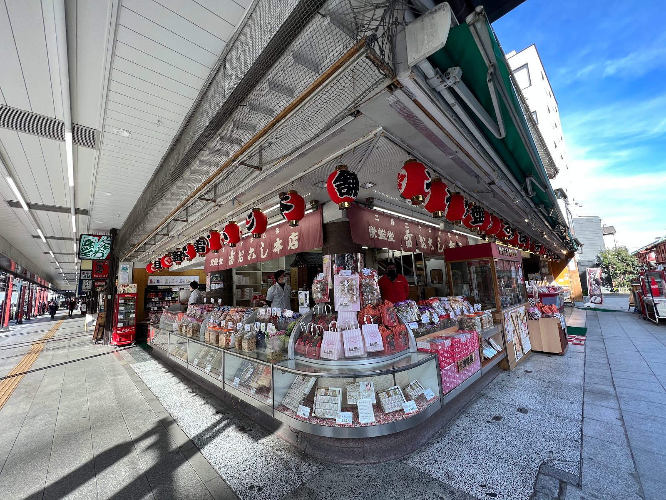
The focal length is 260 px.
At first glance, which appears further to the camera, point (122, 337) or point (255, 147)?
point (122, 337)

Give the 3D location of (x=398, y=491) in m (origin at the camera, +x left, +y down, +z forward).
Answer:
(-0.56, 2.08, 2.26)

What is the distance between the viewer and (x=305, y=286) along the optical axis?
400 inches

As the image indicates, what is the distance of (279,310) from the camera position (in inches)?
156

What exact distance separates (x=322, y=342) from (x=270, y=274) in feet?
31.9

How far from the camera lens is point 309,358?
300 cm

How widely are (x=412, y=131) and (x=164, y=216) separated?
5.01 metres

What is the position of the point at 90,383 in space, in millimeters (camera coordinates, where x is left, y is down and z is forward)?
(5139, 2833, 5574)

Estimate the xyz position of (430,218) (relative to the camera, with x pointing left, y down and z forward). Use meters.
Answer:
(-2.73, -0.89, 7.34)

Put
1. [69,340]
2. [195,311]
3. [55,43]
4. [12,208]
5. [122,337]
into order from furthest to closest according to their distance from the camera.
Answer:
1. [69,340]
2. [122,337]
3. [12,208]
4. [195,311]
5. [55,43]

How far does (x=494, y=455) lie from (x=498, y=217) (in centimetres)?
566

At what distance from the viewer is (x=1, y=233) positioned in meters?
9.67

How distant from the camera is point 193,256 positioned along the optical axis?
7.49 metres

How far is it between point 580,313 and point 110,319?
21.0 meters

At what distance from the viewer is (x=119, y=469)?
2730 millimetres

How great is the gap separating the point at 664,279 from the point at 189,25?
593 inches

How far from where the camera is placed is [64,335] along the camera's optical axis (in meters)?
13.8

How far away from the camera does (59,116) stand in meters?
3.58

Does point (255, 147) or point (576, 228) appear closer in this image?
point (255, 147)

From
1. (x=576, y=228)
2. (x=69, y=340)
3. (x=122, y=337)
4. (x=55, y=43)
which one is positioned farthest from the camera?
(x=576, y=228)

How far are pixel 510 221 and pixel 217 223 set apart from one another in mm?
8319

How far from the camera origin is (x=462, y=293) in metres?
6.10

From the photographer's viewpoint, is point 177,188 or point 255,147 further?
point 177,188
